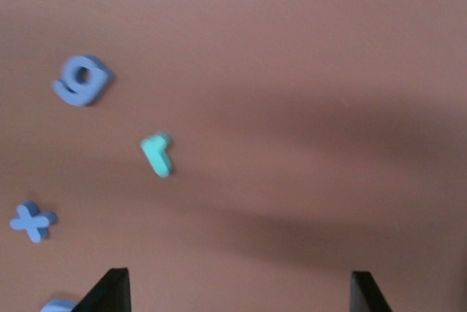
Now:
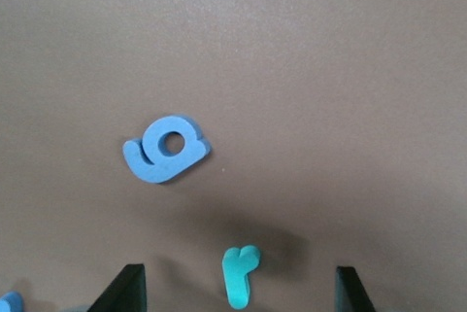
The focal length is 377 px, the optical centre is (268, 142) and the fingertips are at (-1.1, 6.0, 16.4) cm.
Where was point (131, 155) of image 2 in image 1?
[59, 89]
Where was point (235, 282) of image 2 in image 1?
[156, 159]
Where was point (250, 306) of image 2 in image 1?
[175, 174]
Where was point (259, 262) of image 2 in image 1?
[167, 141]
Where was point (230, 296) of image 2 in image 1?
[155, 169]
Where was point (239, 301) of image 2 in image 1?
[163, 171]
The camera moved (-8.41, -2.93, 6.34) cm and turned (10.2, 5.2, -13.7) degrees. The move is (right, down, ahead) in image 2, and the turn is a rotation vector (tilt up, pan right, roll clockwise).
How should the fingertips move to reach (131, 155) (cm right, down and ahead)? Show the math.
Same point in image 1: (59, 89)
Lens distortion: small
With the camera's turn undone = (59, 89) rotated by (-10.2, -5.2, 13.7) degrees = (29, 101)
Disparity in x = 29 - 131 = -102 px
Pixels from centre = 29 - 268 = -239 px
Depth = (focal length * move right - pixels from centre * move ahead) / disparity = (377 * (-8.41) - (-239) * 6.34) / (-102) = (-3170.57 - (-1515.26)) / (-102) = -1655.31 / (-102) = 16.2 cm
Right of the camera = (x - centre x) * depth / focal length = (131 - 268) * 16.2 / 377 = -5.9 cm
Down from the camera = (y - centre y) * depth / focal length = (155 - 142) * 16.2 / 377 = 0.6 cm
Offset = (right, down, depth) - fingertips = (-5.9, 0.6, 16.2) - (-1.1, 6.0, 16.4) = (-4.8, -5.4, -0.2) cm
Between the fingers? no
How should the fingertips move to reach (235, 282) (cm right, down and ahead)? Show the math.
Same point in image 1: (156, 159)
Lens distortion: small
With the camera's turn undone = (156, 159) rotated by (-10.2, -5.2, 13.7) degrees = (106, 196)
Disparity in x = 106 - 235 = -129 px
Pixels from centre = 106 - 268 = -162 px
Depth = (focal length * move right - pixels from centre * move ahead) / disparity = (377 * (-8.41) - (-162) * 6.34) / (-129) = (-3170.57 - (-1027.08)) / (-129) = -2143.49 / (-129) = 16.6 cm
Right of the camera = (x - centre x) * depth / focal length = (235 - 268) * 16.6 / 377 = -1.5 cm
Down from the camera = (y - centre y) * depth / focal length = (282 - 142) * 16.6 / 377 = 6.2 cm
Offset = (right, down, depth) - fingertips = (-1.5, 6.2, 16.6) - (-1.1, 6.0, 16.4) = (-0.4, 0.2, 0.2) cm
Between the fingers? yes
